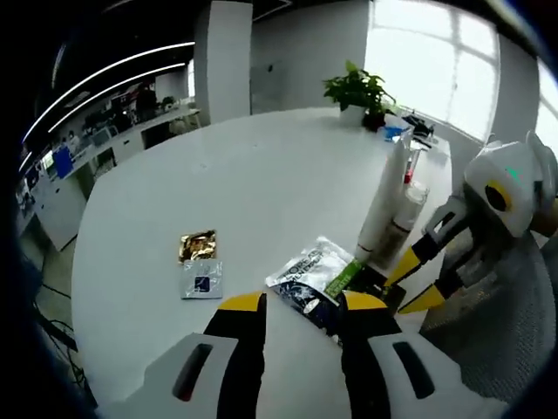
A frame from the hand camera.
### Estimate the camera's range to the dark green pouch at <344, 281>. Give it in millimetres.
224 millimetres

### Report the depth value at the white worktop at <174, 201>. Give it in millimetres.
348 millimetres

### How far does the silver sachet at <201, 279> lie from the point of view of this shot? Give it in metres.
0.219 metres

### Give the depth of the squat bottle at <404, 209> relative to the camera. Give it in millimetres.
181 millimetres

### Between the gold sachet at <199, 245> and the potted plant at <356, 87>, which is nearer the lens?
the gold sachet

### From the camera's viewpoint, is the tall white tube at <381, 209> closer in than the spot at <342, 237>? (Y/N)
Y

